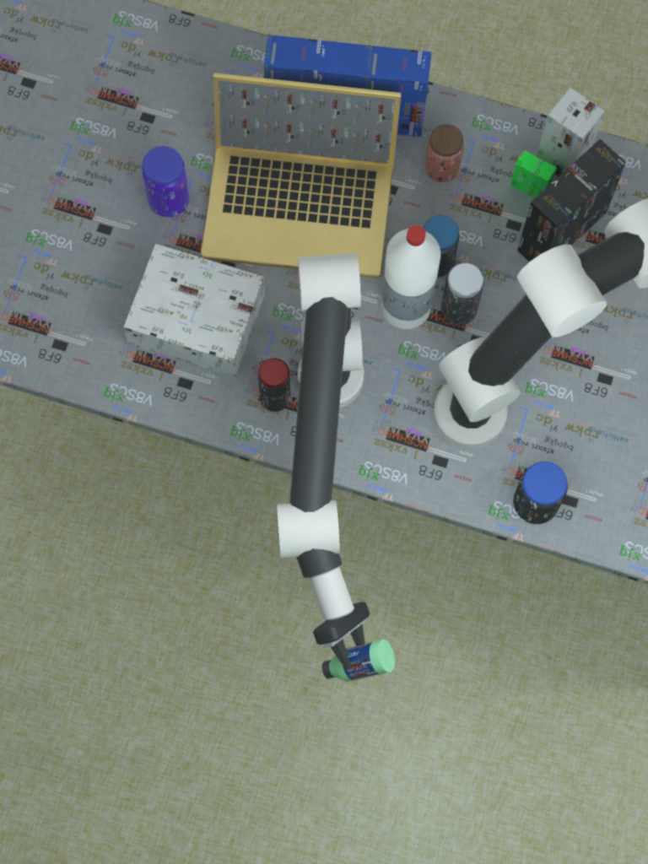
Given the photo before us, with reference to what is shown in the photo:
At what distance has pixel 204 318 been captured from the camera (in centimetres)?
302.2

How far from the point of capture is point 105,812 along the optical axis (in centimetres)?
362.0

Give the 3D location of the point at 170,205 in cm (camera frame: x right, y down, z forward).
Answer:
(-26.7, -39.6, 311.6)

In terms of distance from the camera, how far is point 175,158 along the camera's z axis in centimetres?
304.3

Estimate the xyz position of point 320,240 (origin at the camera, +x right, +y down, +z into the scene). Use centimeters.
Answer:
(-0.7, -33.8, 314.4)

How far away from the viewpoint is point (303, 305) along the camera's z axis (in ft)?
9.253

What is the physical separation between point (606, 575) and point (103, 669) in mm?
1075

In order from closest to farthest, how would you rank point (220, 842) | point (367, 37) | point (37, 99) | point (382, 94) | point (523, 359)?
point (523, 359), point (382, 94), point (37, 99), point (220, 842), point (367, 37)

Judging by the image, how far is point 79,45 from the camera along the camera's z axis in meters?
3.268

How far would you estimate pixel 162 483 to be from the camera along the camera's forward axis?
382.6cm

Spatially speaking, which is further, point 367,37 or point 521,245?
point 367,37

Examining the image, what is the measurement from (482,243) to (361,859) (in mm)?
1290

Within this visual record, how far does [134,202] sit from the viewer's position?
10.419 feet

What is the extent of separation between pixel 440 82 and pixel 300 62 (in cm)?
113.8

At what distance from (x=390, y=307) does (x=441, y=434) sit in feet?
0.765

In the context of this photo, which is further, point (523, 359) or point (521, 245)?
point (521, 245)

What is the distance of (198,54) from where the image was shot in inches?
128.51
